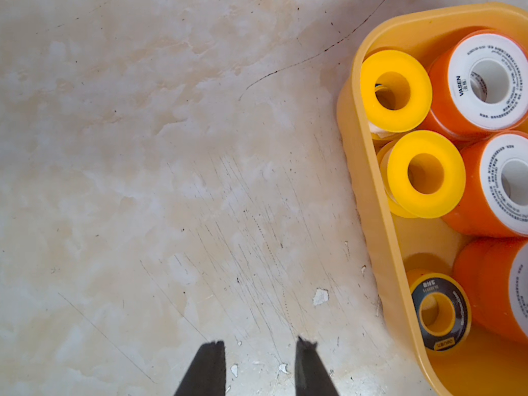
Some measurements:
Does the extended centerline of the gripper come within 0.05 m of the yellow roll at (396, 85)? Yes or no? no
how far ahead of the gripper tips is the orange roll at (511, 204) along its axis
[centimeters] About 13.3 cm, forward only.
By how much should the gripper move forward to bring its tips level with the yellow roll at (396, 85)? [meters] 0.191 m more.
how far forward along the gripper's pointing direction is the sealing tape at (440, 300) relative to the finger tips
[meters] 0.122 m from the fingertips.
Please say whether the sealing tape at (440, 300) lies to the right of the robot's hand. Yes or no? yes
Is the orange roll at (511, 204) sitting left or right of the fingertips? Right, I think.
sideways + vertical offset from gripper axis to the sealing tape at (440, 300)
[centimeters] The gripper should go 13.8 cm to the right and 10.4 cm down.
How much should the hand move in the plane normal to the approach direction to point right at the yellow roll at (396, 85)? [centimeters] To line the gripper up with the yellow roll at (396, 85) in its own frame, it should move 10.7 cm to the right and 2.7 cm up.
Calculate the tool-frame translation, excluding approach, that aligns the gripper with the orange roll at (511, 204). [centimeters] To line the gripper up with the orange roll at (511, 204) in its own frame, it should move 17.5 cm to the right and 3.4 cm down.
